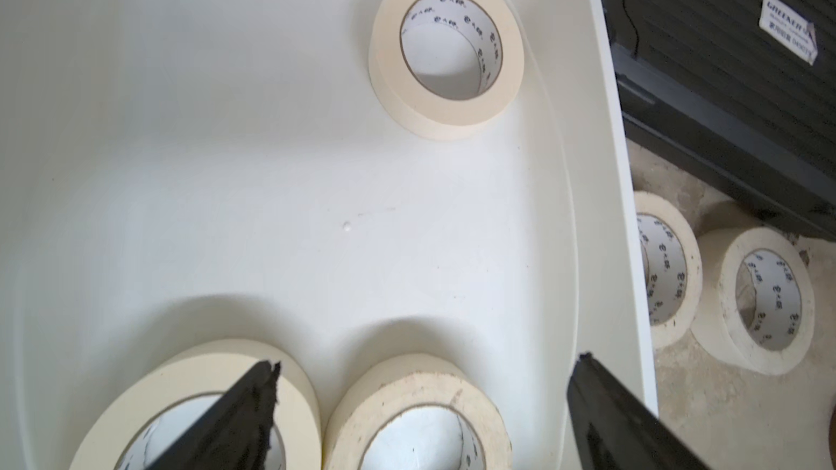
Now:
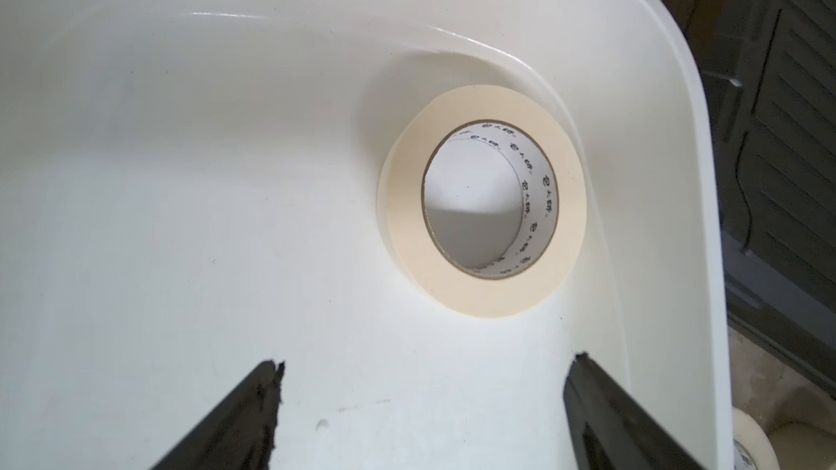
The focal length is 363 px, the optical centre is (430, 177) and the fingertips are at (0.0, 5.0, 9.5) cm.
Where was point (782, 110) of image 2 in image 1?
out of view
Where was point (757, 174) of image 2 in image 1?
[640, 6]
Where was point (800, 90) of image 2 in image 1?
out of view
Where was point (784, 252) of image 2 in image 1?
[665, 59]
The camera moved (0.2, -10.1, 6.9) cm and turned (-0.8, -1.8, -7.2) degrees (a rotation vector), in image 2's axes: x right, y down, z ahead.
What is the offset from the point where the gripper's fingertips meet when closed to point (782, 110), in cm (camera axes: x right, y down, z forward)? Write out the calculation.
In image 1: out of view, so can't triangulate
Depth ≈ 20.8 cm
Right of the camera ≈ 20.3 cm
Down from the camera ≈ -3.6 cm
Offset = (right, down, depth) - fingertips = (20.3, -3.6, 20.8) - (0.0, 5.0, 9.5) = (20.3, -8.6, 11.3) cm
Would closing now pinch that exact spot? no
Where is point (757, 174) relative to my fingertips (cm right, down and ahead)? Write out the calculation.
In image 1: (640, 6)
Lens distortion: small, but non-square pixels can throw off triangulation
Depth ≈ 19.6 cm
Right of the camera ≈ 17.8 cm
Down from the camera ≈ -0.1 cm
Offset = (right, down, depth) - fingertips = (17.8, -0.1, 19.6) - (0.0, 5.0, 9.5) = (17.8, -5.1, 10.1) cm
Would closing now pinch that exact spot? no
